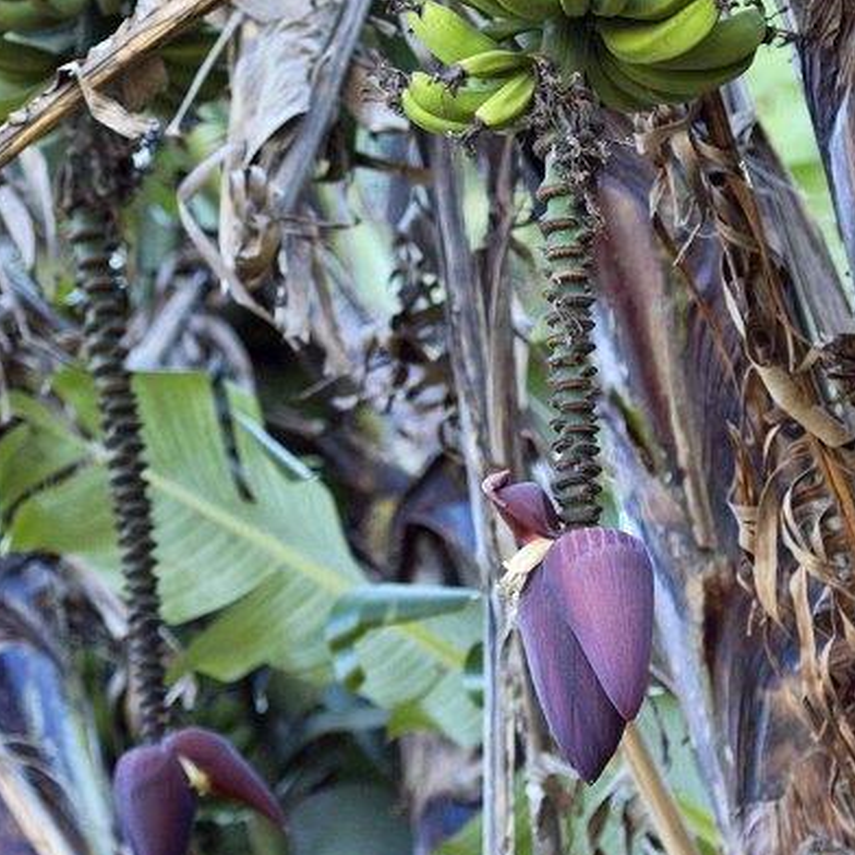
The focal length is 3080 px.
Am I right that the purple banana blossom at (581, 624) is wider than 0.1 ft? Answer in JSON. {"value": true}
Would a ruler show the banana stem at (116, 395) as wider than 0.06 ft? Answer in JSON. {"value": true}
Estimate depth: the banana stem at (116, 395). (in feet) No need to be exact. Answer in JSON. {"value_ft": 11}
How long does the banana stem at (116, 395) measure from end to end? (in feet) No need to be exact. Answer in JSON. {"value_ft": 2}
